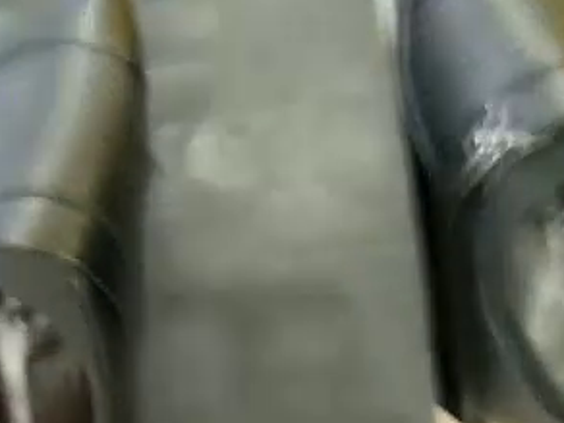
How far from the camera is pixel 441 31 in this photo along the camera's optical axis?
0.931ft

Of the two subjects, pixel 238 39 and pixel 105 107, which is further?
pixel 238 39

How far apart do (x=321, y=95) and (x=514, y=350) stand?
141 mm

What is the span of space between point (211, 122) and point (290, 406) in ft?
0.443

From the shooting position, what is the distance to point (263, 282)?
316mm

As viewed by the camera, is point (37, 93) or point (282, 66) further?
point (282, 66)

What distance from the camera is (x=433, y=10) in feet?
0.951

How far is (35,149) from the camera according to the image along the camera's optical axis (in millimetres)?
257

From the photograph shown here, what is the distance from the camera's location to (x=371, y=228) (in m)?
0.317

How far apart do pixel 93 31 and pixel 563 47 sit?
0.187 m

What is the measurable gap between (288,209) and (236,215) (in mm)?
24

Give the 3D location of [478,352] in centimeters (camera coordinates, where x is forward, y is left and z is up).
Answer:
(27.2, -8.0, -5.5)

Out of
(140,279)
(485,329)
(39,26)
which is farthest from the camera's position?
(140,279)

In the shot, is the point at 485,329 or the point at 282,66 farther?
the point at 282,66

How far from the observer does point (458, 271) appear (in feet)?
0.908

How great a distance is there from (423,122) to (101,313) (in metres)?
0.156

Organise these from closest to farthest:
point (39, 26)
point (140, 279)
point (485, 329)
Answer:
point (485, 329) < point (39, 26) < point (140, 279)

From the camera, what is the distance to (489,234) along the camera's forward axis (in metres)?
0.245

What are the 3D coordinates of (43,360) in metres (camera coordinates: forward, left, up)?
(0.245, 0.088, -0.054)

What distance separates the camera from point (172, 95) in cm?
31.5

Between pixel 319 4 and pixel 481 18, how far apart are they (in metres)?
0.079

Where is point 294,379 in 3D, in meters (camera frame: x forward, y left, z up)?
(0.316, -0.006, -0.077)

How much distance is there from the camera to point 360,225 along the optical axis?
31.7 centimetres
